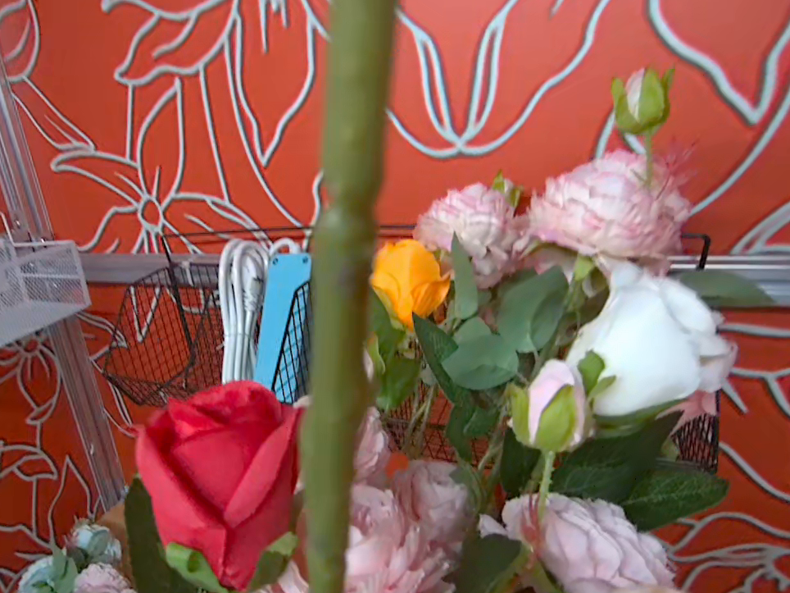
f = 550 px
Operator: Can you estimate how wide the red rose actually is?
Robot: Around 4.7 cm across.
